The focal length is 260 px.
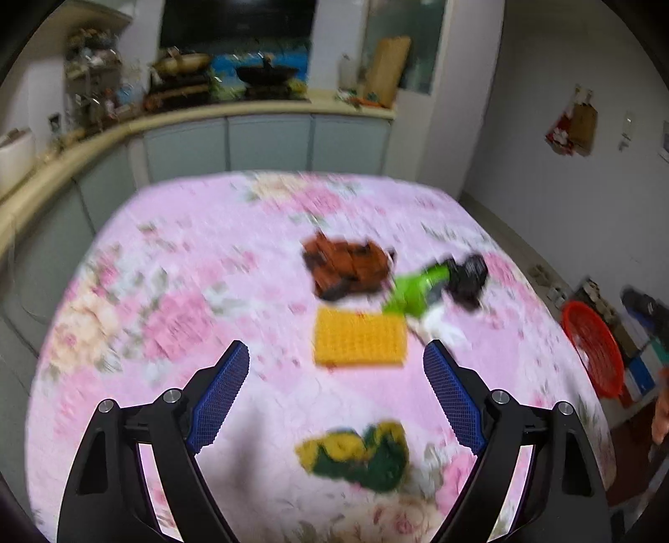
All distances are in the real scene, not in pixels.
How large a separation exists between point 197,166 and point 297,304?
0.982 meters

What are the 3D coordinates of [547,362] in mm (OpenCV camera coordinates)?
(248, 99, 211)

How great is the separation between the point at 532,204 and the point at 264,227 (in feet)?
7.286

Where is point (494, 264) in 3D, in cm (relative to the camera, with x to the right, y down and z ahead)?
(24.3, -1.9, 33.5)

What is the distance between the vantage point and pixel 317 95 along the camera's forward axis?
1.214 m

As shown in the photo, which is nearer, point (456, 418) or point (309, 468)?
point (456, 418)

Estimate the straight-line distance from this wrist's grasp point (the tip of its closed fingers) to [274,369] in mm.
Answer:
87

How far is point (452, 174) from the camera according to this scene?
41.22 inches

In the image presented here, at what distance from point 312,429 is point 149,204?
397 millimetres

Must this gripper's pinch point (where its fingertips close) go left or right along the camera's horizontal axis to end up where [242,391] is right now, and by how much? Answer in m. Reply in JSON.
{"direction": "left", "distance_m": 0.069}

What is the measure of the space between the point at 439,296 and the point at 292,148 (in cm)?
101.0

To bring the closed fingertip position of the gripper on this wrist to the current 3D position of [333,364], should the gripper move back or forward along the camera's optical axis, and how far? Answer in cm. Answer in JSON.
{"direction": "forward", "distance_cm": 7.0}

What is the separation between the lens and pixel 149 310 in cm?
20.9

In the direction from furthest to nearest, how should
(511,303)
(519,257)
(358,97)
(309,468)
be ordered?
1. (519,257)
2. (358,97)
3. (511,303)
4. (309,468)

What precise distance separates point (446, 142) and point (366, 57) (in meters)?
0.802

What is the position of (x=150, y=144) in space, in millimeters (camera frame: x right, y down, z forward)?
(-744, -539, 746)

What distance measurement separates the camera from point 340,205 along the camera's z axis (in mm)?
390

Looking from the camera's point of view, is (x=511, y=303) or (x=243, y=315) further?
(x=511, y=303)

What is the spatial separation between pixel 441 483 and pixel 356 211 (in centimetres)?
35.9

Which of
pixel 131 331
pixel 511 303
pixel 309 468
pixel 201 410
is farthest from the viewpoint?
pixel 511 303

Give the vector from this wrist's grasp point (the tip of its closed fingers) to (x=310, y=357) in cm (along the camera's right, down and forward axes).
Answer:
(-1.9, 3.2, 7.5)

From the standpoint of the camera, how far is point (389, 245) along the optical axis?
336 millimetres

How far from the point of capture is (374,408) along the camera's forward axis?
178 mm

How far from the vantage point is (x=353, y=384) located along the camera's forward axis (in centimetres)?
19.3

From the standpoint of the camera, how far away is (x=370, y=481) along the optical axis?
126 mm

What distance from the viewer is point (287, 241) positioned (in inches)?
12.34

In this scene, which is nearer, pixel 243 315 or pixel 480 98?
pixel 243 315
